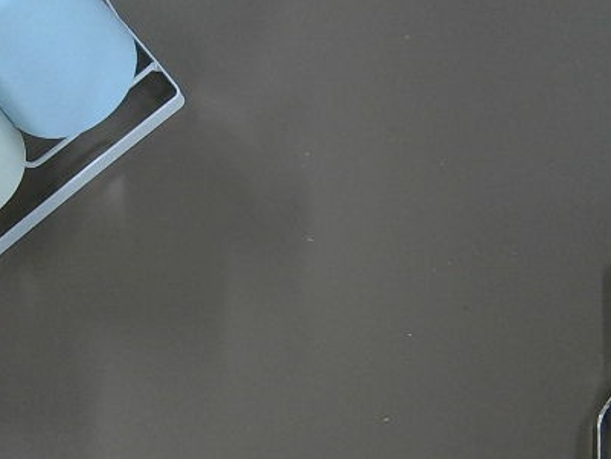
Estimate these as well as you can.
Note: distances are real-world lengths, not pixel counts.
What's the length of the vector from the spot at (500, 199) to the spot at (284, 44)? Use a full sentence.
The estimated distance from the spot at (284, 44) to the spot at (500, 199) is 0.160 m.
Compute the depth of the spot at (284, 44) in camera coordinates. Use a full sentence.
Looking through the camera, the spot at (284, 44) is about 0.441 m away.
I'd like the distance from the camera to the spot at (268, 121). Use a full sentence.
The estimated depth of the spot at (268, 121) from the camera is 0.430 m.
What's the distance from my viewpoint to the spot at (424, 429)? Use a full sentence.
The camera is separated from the spot at (424, 429) by 0.384 m.
From the camera, how far is the spot at (500, 199)? Use a full sentence.
The spot at (500, 199) lies at roughly 0.411 m from the camera.
Give me the range from the camera to the spot at (564, 104). Use a full sentence.
The spot at (564, 104) lies at roughly 0.421 m from the camera.
